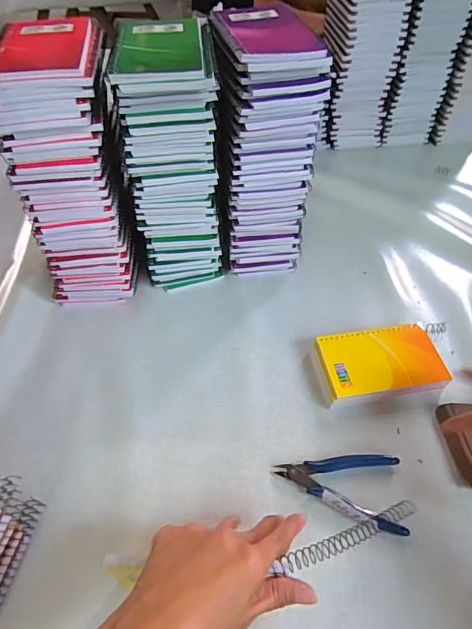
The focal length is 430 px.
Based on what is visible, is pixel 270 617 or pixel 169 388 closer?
pixel 270 617

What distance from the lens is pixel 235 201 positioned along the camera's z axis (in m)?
0.502

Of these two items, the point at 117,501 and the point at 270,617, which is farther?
the point at 117,501

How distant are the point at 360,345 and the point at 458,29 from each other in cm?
56.1

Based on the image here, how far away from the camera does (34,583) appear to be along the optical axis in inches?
14.01

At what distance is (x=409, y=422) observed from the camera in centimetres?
45.4

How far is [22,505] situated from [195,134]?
0.383m

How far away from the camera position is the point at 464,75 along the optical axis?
2.364ft

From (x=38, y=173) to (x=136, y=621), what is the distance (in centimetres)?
39.0

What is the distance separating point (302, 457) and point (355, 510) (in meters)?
0.067

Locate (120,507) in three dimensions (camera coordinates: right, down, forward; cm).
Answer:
(-10.8, 17.9, 39.6)

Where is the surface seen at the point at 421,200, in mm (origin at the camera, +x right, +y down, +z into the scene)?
(310, -190, 711)

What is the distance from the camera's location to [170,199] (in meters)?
0.476

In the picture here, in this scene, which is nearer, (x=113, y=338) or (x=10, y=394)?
(x=10, y=394)

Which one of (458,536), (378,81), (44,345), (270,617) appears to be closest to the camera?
(270,617)

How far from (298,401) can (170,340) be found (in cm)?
17.4

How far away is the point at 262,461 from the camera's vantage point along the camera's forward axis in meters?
0.426

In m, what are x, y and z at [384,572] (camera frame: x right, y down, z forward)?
(0.126, 0.219, 0.362)

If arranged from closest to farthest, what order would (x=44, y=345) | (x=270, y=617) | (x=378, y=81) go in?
(x=270, y=617), (x=44, y=345), (x=378, y=81)

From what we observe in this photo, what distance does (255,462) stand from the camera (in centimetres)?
42.6

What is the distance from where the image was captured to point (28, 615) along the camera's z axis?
1.118ft

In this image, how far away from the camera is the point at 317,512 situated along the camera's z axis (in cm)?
39.5

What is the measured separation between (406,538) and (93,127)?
47.2cm
